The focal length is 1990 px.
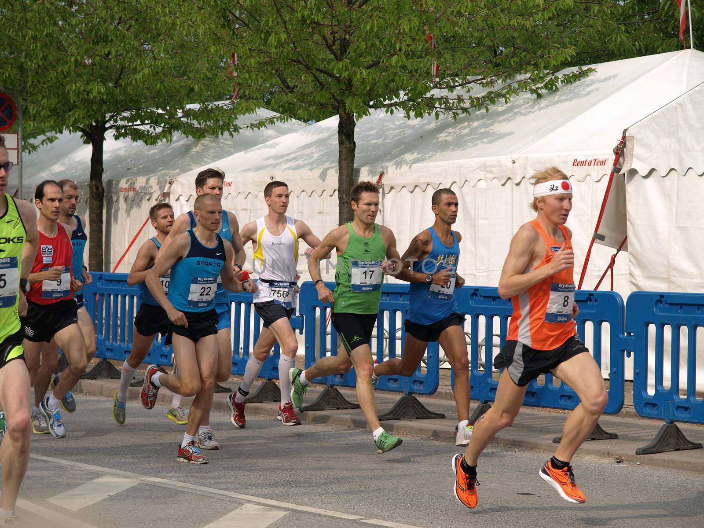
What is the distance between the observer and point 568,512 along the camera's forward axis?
11.7 meters

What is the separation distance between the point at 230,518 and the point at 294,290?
7.87m

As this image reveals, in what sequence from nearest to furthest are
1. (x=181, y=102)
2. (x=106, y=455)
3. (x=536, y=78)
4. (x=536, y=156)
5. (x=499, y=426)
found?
(x=499, y=426)
(x=106, y=455)
(x=536, y=156)
(x=536, y=78)
(x=181, y=102)

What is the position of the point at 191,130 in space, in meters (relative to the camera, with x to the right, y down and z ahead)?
(-3.24, -2.70, 40.31)

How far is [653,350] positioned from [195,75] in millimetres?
18743

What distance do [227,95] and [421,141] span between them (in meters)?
16.1

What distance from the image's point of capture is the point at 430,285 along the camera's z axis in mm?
16875

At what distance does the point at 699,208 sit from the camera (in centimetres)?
2173

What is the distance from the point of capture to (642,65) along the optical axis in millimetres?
28625

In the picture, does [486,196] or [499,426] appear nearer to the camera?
[499,426]

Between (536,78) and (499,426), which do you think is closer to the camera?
(499,426)

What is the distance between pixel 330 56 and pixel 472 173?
12.4 feet

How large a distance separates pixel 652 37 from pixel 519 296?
1155 inches

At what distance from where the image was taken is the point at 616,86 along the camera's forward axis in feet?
91.6

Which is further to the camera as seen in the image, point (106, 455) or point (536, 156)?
point (536, 156)

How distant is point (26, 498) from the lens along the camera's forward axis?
12.1 m

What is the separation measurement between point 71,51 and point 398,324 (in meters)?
12.1

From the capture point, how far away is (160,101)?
39.2m

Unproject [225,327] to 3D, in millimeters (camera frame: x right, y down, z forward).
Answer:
(-1090, 542, 17109)

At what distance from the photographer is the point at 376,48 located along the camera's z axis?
27.7 m

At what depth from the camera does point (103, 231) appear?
40125 mm

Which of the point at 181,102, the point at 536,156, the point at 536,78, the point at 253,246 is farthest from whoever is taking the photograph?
the point at 181,102

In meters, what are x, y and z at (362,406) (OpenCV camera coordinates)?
(0.09, 1.13, 15.83)
